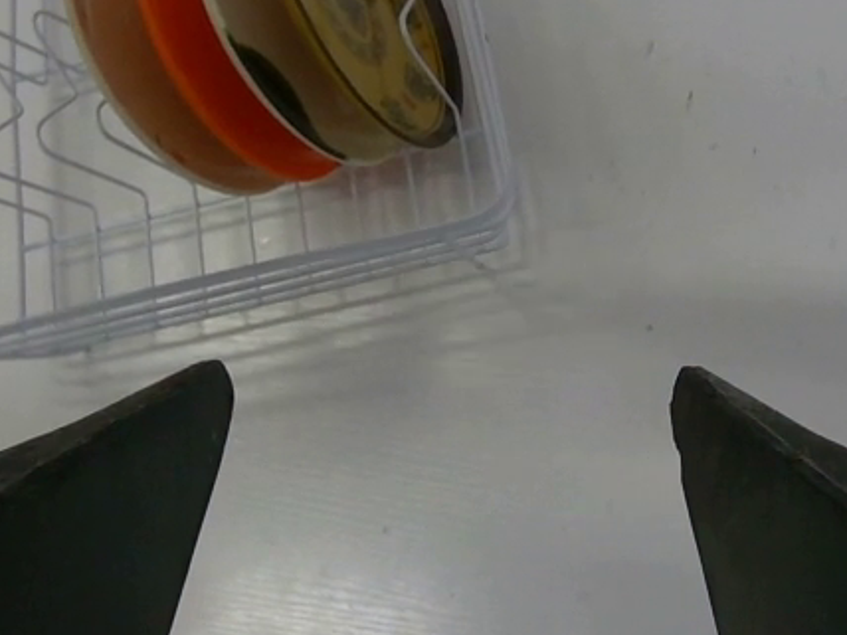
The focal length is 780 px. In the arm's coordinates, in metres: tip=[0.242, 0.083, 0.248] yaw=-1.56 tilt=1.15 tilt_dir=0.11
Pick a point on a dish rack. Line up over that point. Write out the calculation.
Dish rack: pixel (8, 228)
Spot straight below the gripper: (573, 456)
Error right in the picture ≈ -0.332 m
Error up in the picture ≈ 0.134 m
Picture right, in the arm's axes = (cos(yaw), sin(yaw)) = (cos(-1.56), sin(-1.56)) = (0.011, -1.000)
Picture up, in the arm's axes = (-sin(yaw), cos(yaw)) = (1.000, 0.011)
Move = error right · picture right + error up · picture up = -0.332 · (0.011, -1.000) + 0.134 · (1.000, 0.011) = (0.130, 0.333) m
New position = tip + move = (0.242, 0.083) + (0.130, 0.333) = (0.372, 0.416) m
Distance to move = √(0.130² + 0.333²) = 0.357 m
Lined up to begin with (within 0.02 m)? 0.357 ≥ 0.02, so no
